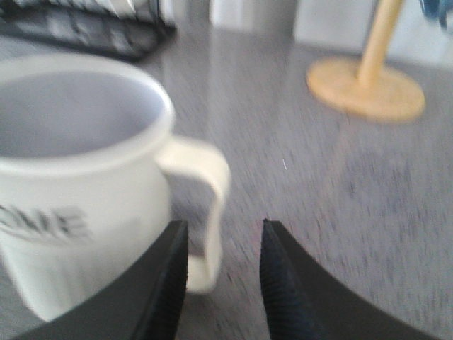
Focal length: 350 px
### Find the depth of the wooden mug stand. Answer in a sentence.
Seen from the camera, the wooden mug stand lies at a depth of 0.389m.

